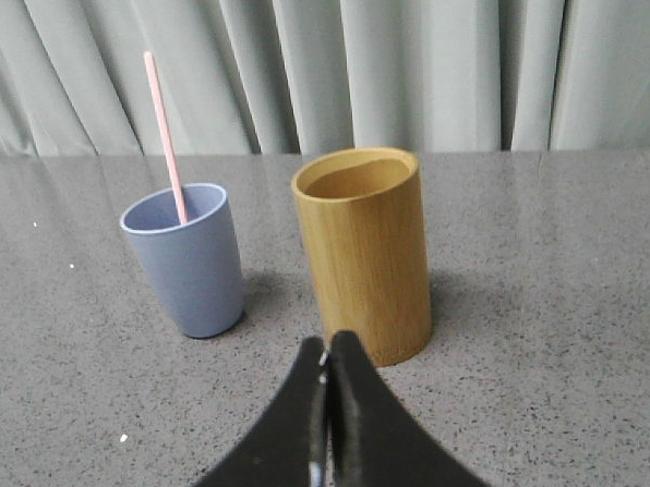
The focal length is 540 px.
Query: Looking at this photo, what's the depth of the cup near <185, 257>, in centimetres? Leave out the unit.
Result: 37.5
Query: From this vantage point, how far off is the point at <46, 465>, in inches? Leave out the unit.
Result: 13.5
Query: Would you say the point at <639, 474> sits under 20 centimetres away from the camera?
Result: Nope
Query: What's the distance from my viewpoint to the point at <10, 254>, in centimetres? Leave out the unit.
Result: 62.4
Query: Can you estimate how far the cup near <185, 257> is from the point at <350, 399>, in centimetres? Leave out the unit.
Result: 30.7
